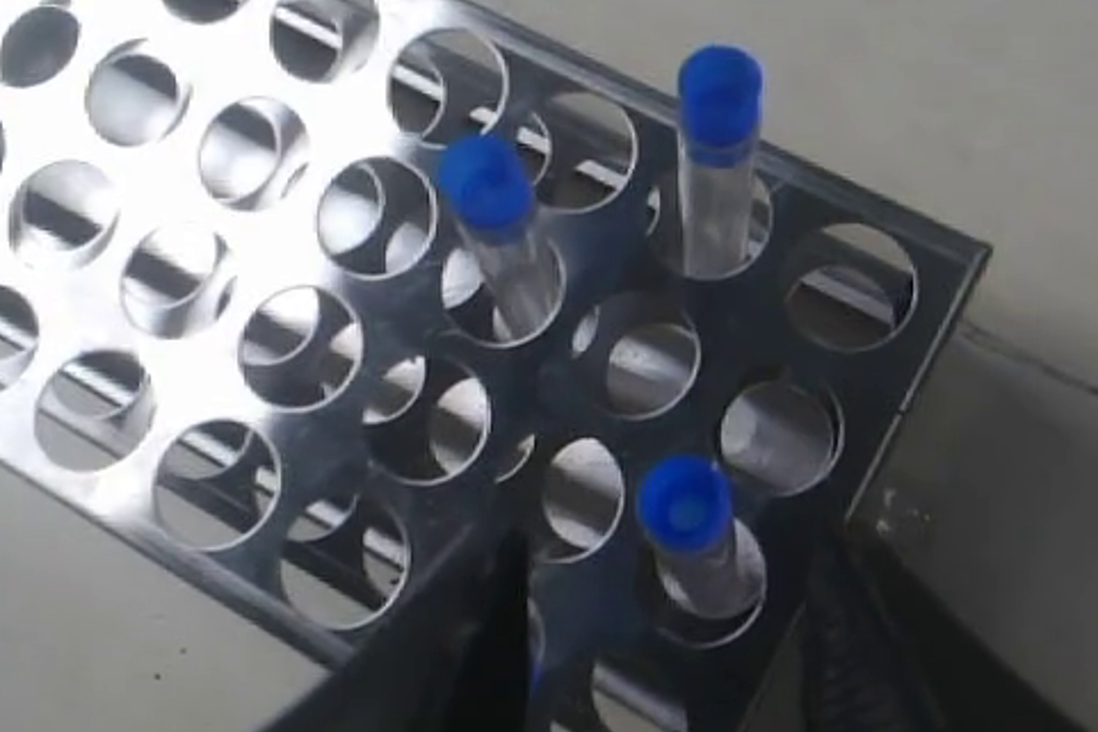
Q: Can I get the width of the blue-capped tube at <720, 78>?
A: The blue-capped tube at <720, 78>: about 1.1 cm.
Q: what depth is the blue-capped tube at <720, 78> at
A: The camera is 15.3 cm from the blue-capped tube at <720, 78>.
